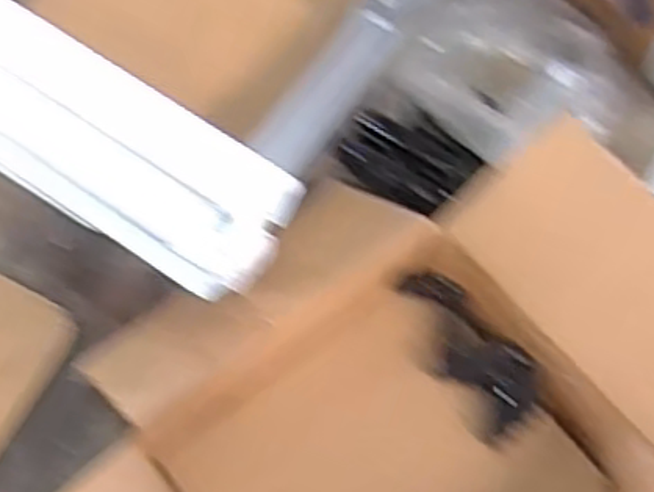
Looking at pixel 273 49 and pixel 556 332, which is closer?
pixel 556 332

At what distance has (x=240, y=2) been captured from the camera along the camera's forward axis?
3.029 ft

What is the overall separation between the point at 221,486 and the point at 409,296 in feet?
0.788

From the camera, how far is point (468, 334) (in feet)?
2.633

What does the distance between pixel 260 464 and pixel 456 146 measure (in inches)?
15.53

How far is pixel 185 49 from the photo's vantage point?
943mm

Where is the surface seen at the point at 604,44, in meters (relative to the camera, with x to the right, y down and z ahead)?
(0.290, -0.212, 1.018)

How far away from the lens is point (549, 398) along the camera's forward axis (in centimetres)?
77.5

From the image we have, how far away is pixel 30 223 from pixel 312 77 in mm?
318

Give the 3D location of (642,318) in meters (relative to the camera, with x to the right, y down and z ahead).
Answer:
(0.249, 0.060, 0.755)

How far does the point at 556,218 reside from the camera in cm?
77.9

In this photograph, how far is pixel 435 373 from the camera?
2.636 feet

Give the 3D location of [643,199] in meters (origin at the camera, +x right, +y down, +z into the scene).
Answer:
(0.251, -0.035, 0.764)

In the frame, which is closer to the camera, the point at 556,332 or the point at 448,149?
the point at 556,332

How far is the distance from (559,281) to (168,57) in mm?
462

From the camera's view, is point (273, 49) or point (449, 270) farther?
point (273, 49)

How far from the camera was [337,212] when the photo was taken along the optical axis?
808 mm

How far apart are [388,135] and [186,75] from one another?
0.224 meters

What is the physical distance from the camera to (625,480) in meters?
0.732

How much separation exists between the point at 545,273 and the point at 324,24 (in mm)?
325

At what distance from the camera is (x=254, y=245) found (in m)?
0.730
